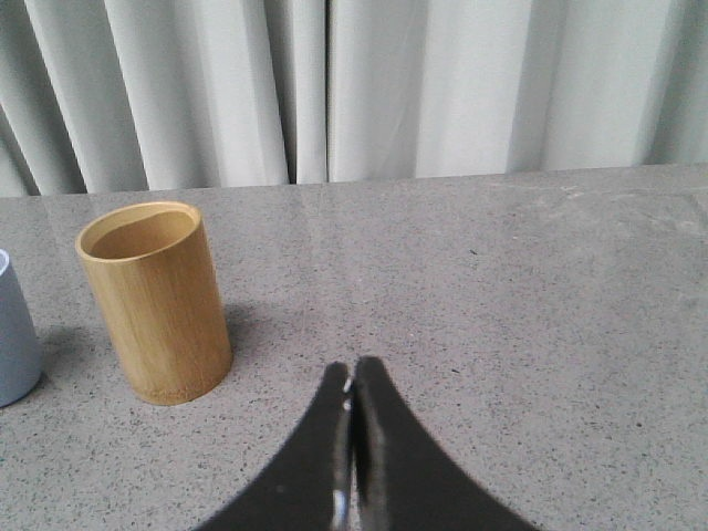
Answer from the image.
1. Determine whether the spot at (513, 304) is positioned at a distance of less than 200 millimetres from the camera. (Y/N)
N.
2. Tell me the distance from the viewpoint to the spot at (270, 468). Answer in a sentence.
The spot at (270, 468) sits about 75 millimetres away.
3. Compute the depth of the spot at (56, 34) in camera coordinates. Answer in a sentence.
The depth is 640 millimetres.
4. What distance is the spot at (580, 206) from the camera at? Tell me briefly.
628 millimetres.
